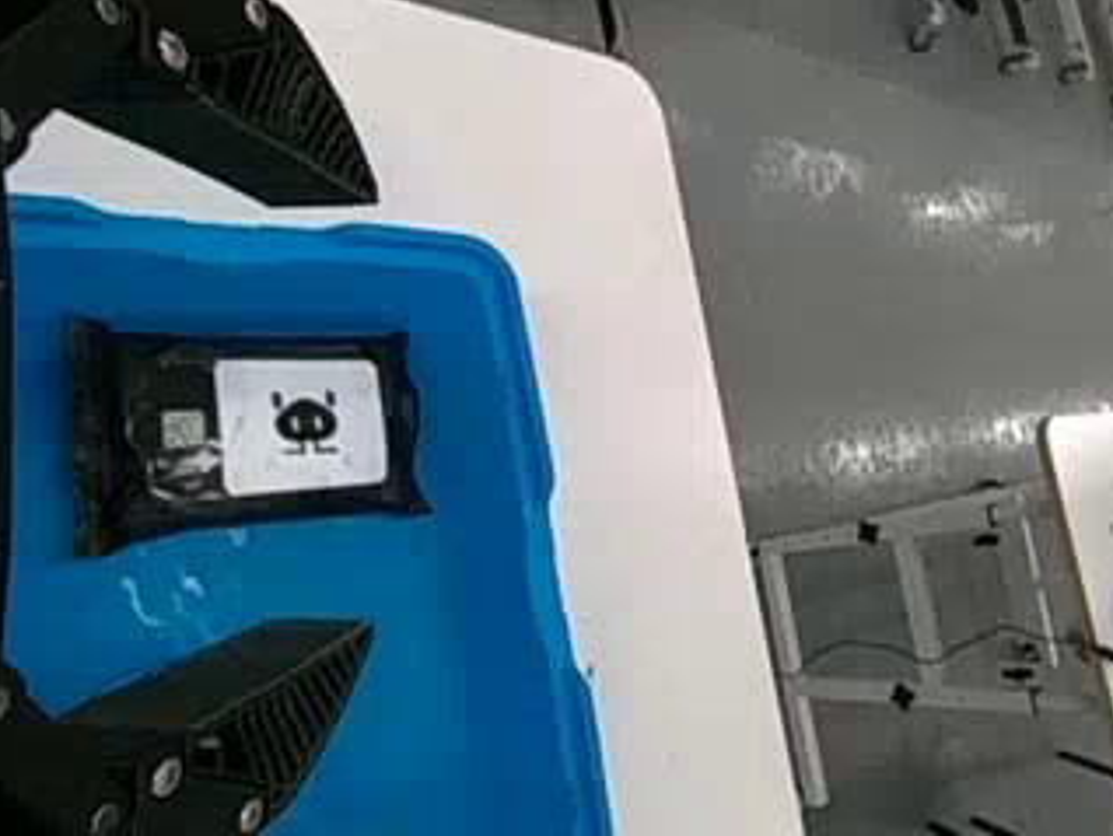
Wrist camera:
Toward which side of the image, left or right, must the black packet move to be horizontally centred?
Right

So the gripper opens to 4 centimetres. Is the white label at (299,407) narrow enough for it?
No

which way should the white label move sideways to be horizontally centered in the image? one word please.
Right

